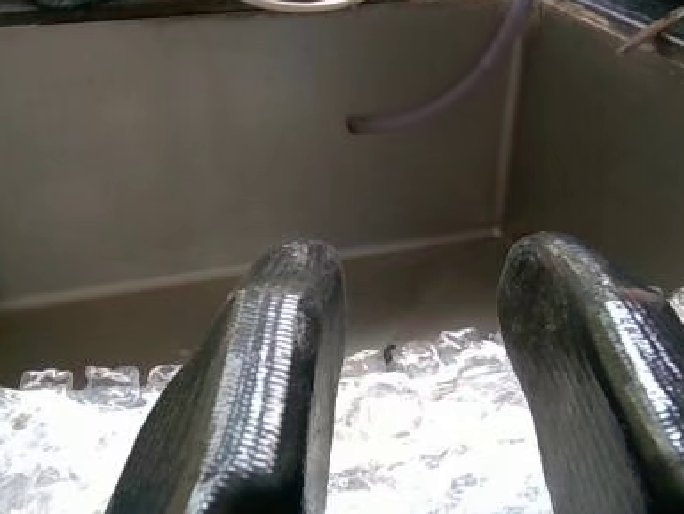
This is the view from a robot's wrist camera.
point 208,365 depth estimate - 7 centimetres
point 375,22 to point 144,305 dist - 29 centimetres
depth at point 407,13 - 53 centimetres
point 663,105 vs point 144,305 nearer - point 663,105
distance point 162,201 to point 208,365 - 51 centimetres
